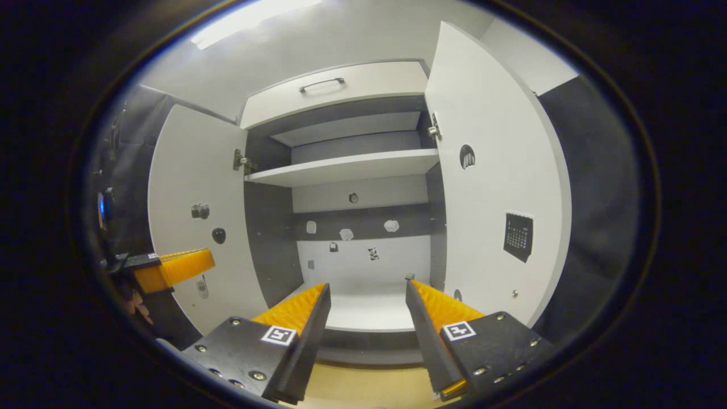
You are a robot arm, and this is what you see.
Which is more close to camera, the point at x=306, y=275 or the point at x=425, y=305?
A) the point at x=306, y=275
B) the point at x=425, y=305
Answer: B
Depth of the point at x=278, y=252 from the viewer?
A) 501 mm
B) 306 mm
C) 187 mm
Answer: A
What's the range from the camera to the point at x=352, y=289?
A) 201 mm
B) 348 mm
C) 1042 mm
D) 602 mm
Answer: D
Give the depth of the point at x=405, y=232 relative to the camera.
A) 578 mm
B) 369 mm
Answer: A
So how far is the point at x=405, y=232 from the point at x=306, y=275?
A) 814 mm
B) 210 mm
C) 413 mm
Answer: C
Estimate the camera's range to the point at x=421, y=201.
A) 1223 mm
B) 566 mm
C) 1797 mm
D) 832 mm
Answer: B
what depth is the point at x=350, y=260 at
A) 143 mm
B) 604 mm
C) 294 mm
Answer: B
